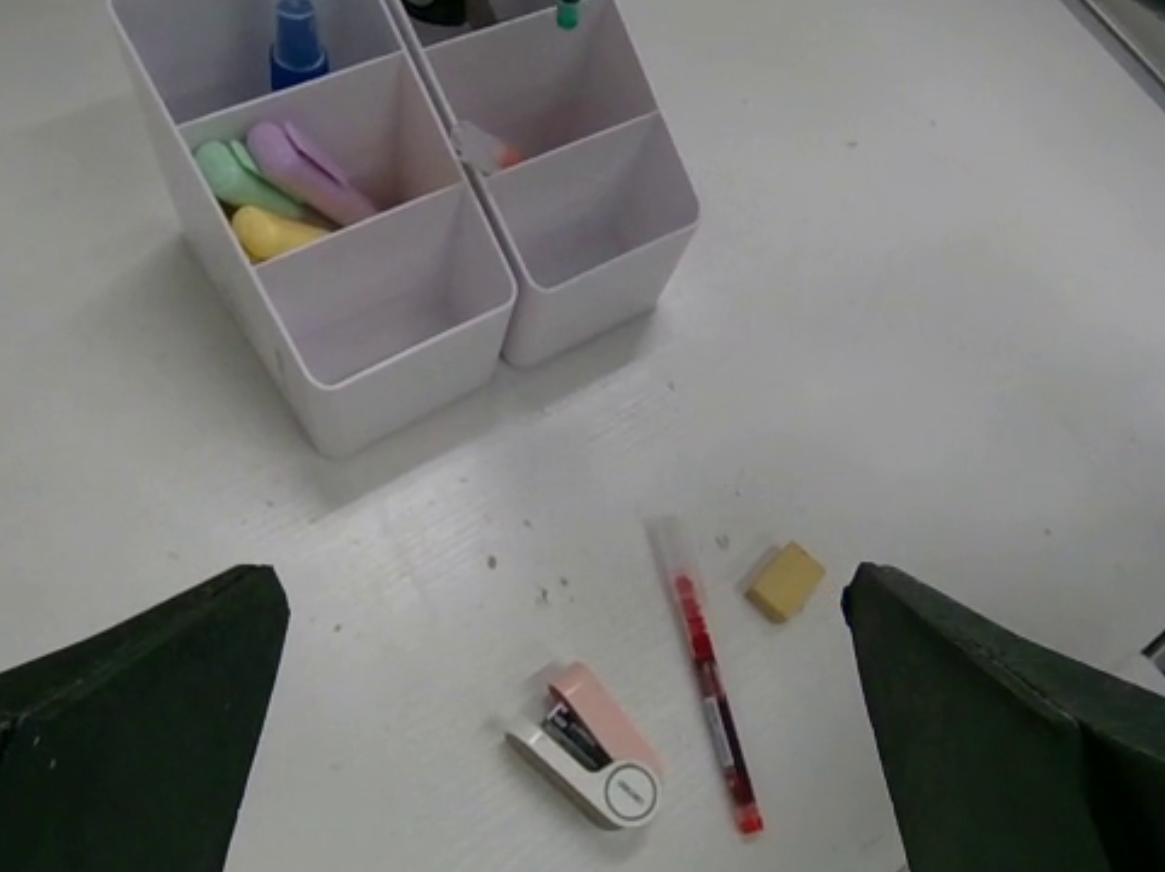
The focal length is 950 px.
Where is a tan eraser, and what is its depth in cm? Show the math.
Position in the image: (783, 580)
Endpoints: (761, 611), (812, 559)
Apparent size = √((812 − 761)² + (611 − 559)²) = 73 px
Physical size ≈ 3.4 cm
Distance from the camera = focal length × physical size / apparent size = 950 × 3.4 / 73 = 44.2 cm
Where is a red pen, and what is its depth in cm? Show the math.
Position in the image: (715, 698)
Endpoints: (661, 519), (749, 834)
Apparent size = √((749 − 661)² + (834 − 519)²) = 327 px
Physical size ≈ 14.2 cm
Distance from the camera = focal length × physical size / apparent size = 950 × 14.2 / 327 = 41.3 cm
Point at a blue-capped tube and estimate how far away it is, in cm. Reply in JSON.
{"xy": [299, 37], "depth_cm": 34.7}
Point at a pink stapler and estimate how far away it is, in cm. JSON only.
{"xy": [597, 744], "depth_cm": 37.6}
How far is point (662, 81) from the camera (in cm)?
54.9
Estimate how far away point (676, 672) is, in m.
0.42
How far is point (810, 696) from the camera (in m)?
0.42
